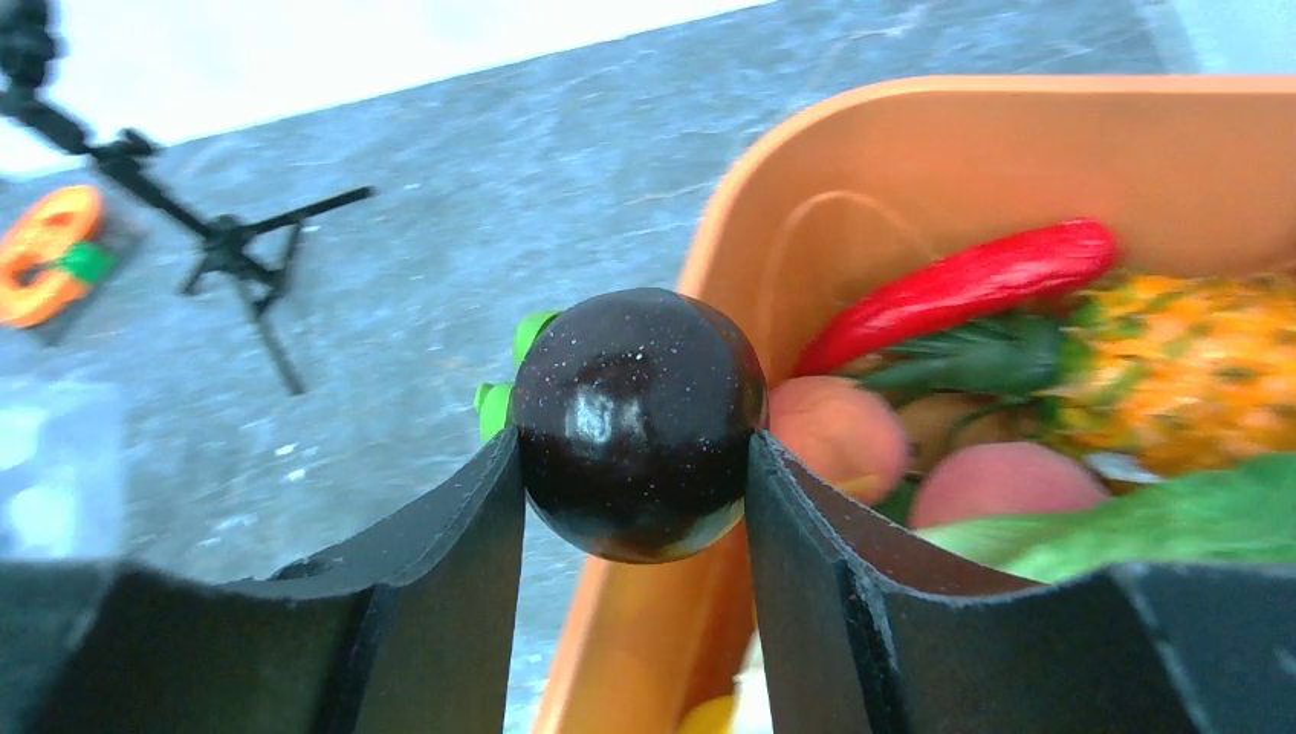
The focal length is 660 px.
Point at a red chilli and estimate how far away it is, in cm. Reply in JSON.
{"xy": [1041, 263], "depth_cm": 25.7}
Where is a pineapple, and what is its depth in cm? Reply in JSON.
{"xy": [1159, 370], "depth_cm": 22.5}
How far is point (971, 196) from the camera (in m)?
0.272
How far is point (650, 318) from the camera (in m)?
0.143
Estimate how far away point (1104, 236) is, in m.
0.254
